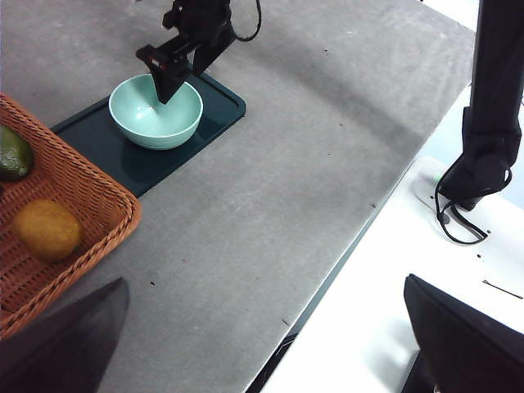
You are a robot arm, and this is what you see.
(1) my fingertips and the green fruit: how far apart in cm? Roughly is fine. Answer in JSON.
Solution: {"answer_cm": 43}
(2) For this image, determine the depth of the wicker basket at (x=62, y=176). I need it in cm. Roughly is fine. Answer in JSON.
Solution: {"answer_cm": 45}
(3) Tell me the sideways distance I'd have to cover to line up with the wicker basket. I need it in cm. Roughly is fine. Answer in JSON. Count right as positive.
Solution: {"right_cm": -25}
